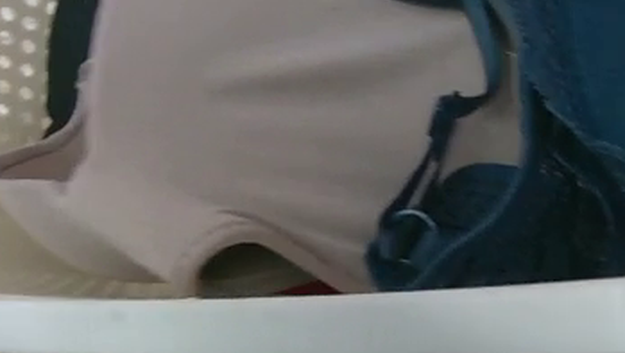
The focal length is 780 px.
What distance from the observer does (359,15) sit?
0.207 metres

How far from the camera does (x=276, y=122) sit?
0.200 meters

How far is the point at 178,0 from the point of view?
19.5 cm

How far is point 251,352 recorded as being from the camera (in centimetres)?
10.2

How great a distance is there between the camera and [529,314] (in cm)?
8.5

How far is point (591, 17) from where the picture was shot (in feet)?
0.548

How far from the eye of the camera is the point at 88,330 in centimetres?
11.6

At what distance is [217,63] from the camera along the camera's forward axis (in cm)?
19.6

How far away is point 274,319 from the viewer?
0.331 ft
